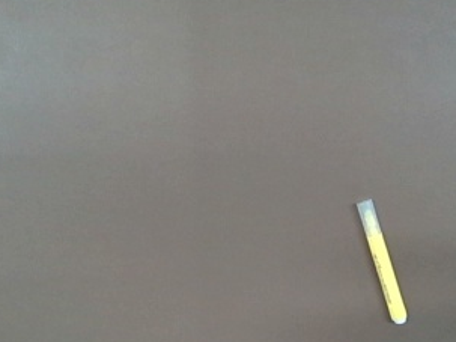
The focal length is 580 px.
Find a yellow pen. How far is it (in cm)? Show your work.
Location: (367, 210)
Endpoints: (363, 200), (401, 323)
Size in the image = sqrt((401 - 363)**2 + (323 - 200)**2) = 129 px
Real size ~ 13.5 cm
Depth = focal length * real size / size in the image = 580 * 13.5 / 129 = 60.7 cm
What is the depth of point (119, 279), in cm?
59.2
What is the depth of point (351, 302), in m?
0.603
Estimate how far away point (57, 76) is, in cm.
55.9
